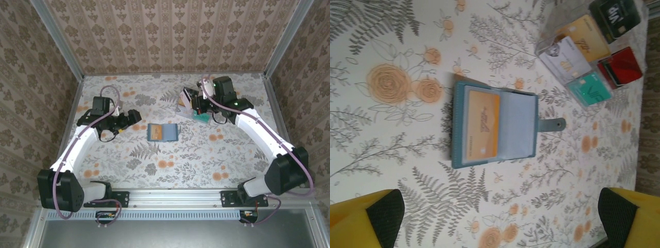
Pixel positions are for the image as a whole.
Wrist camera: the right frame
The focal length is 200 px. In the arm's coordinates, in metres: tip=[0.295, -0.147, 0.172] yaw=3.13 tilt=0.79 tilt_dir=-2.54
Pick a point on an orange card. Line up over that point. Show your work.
Orange card: at (481, 126)
Spot straight below the gripper: (407, 154)
Offset right in the picture ≈ 0.088 m
Offset up in the picture ≈ 0.026 m
Picture right, in the arm's axes = (cos(yaw), sin(yaw)) = (cos(3.13), sin(3.13)) = (-1.000, 0.012)
Picture up, in the arm's axes = (-sin(yaw), cos(yaw)) = (-0.012, -1.000)
Move = offset right × picture right + offset up × picture up = 0.088 × (-1.000, 0.012) + 0.026 × (-0.012, -1.000) = (-0.088, -0.025) m
Goal = tip + move = (0.295, -0.147) + (-0.088, -0.025) = (0.207, -0.172) m
Length of the move = √((-0.088)² + (-0.025)²) = 0.091 m
Lined up already (within 0.02 m)? 0.091 ≥ 0.02, so no
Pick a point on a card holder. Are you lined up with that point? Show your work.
Card holder: at (518, 126)
Spot straight below the gripper: (407, 154)
Offset right in the picture ≈ 0.155 m
Offset up in the picture ≈ 0.024 m
Picture right, in the arm's axes = (cos(yaw), sin(yaw)) = (cos(3.13), sin(3.13)) = (-1.000, 0.012)
Picture up, in the arm's axes = (-sin(yaw), cos(yaw)) = (-0.012, -1.000)
Move = offset right × picture right + offset up × picture up = 0.155 × (-1.000, 0.012) + 0.024 × (-0.012, -1.000) = (-0.155, -0.022) m
Goal = tip + move = (0.295, -0.147) + (-0.155, -0.022) = (0.140, -0.169) m
Length of the move = √((-0.155)² + (-0.022)²) = 0.157 m
Lined up (within 0.02 m)? 0.157 ≥ 0.02, so no
